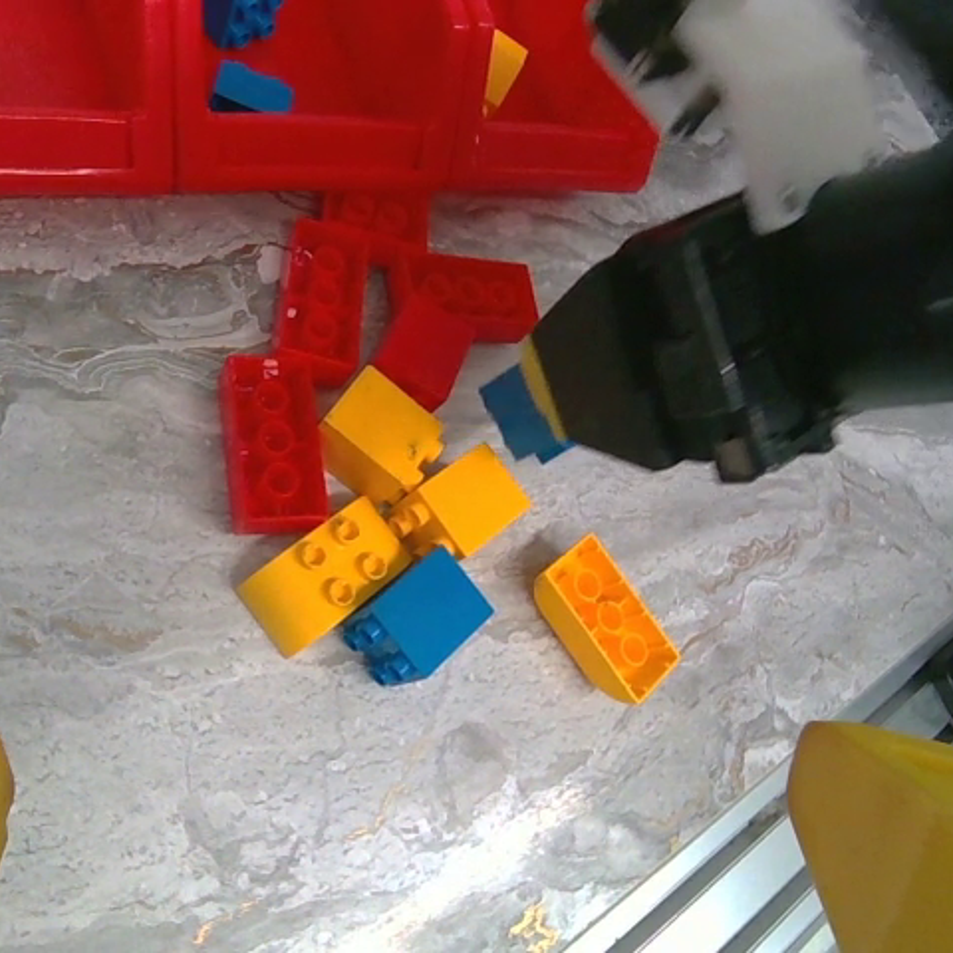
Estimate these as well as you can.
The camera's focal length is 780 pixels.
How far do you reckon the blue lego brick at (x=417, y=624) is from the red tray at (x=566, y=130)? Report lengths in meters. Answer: 0.245
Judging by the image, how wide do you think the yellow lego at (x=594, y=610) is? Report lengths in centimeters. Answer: 3.7
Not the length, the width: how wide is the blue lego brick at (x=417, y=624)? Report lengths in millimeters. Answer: 32
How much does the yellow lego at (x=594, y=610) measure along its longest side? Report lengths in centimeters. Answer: 6.3
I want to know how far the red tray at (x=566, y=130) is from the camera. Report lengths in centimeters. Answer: 36.4
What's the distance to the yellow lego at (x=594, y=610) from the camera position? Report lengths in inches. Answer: 12.5
